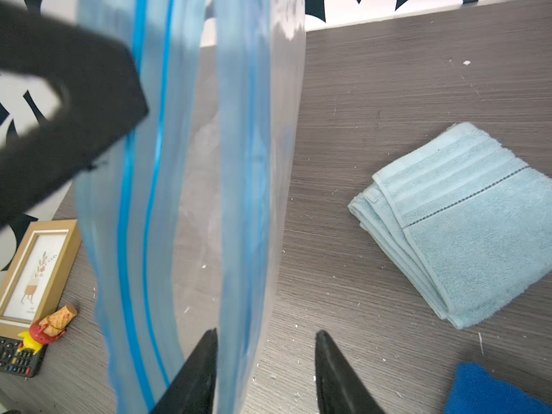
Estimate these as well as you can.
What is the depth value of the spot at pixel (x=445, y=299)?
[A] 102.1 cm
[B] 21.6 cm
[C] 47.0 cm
B

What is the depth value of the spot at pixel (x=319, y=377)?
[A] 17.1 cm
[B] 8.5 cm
B

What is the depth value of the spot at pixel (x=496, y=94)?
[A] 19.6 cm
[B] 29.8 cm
B

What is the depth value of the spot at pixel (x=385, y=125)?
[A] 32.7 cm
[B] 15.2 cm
A

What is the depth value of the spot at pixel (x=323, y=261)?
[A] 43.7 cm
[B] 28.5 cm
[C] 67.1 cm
B

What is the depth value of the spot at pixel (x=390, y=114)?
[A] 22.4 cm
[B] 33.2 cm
B

